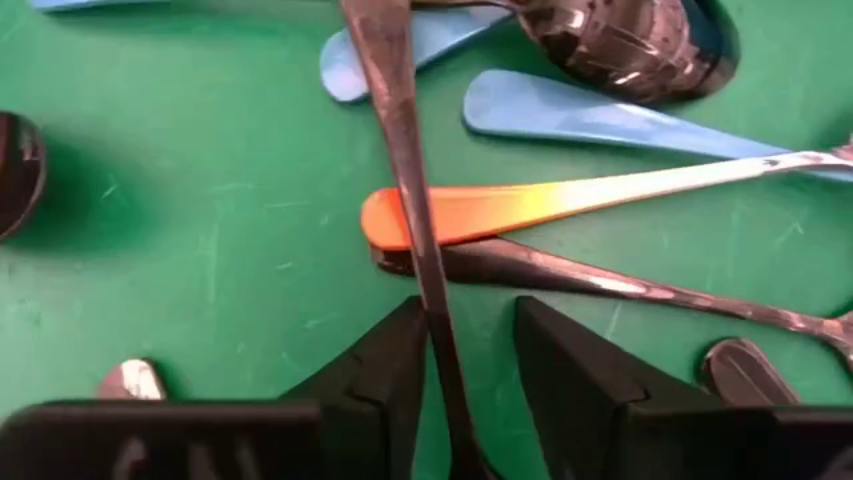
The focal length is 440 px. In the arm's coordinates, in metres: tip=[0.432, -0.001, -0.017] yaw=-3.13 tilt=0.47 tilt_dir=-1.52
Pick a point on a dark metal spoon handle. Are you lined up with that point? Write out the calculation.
Dark metal spoon handle: pixel (405, 200)
Going straight down, the gripper lands at: (473, 316)
Error right in the image ≈ -0.015 m
Error up in the image ≈ 0.025 m
Image right, in the arm's axes = (cos(yaw), sin(yaw)) = (cos(-3.13), sin(-3.13)) = (-1.000, -0.012)
Image up, in the arm's axes = (-sin(yaw), cos(yaw)) = (0.012, -1.000)
Move = error right · image right + error up · image up = -0.015 · (-1.000, -0.012) + 0.025 · (0.012, -1.000) = (0.015, -0.025) m
Goal = tip + move = (0.432, -0.001) + (0.015, -0.025) = (0.447, -0.026) m
Length of the move = √(0.015² + (-0.025)²) = 0.029 m
Lined up (within 0.02 m)? 0.029 ≥ 0.02, so no
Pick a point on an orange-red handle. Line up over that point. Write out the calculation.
Orange-red handle: pixel (535, 207)
Going straight down, the gripper lands at: (473, 316)
Error right in the image ≈ 0.011 m
Error up in the image ≈ 0.024 m
Image right, in the arm's axes = (cos(yaw), sin(yaw)) = (cos(-3.13), sin(-3.13)) = (-1.000, -0.012)
Image up, in the arm's axes = (-sin(yaw), cos(yaw)) = (0.012, -1.000)
Move = error right · image right + error up · image up = 0.011 · (-1.000, -0.012) + 0.024 · (0.012, -1.000) = (-0.011, -0.024) m
Goal = tip + move = (0.432, -0.001) + (-0.011, -0.024) = (0.421, -0.025) m
Length of the move = √((-0.011)² + (-0.024)²) = 0.026 m
Lined up to begin with (within 0.02 m)? 0.026 ≥ 0.02, so no
